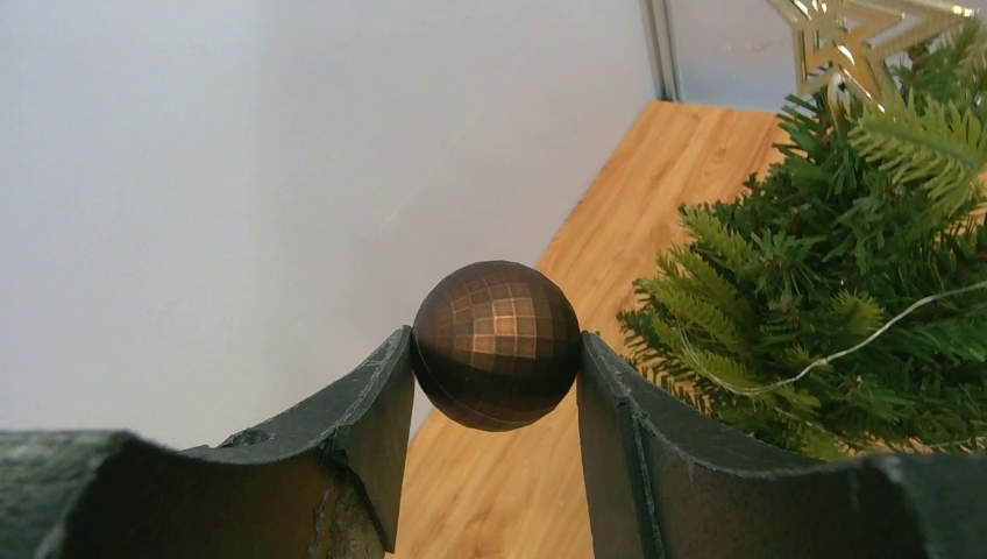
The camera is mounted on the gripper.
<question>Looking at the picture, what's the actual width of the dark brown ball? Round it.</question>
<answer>~4 centimetres</answer>
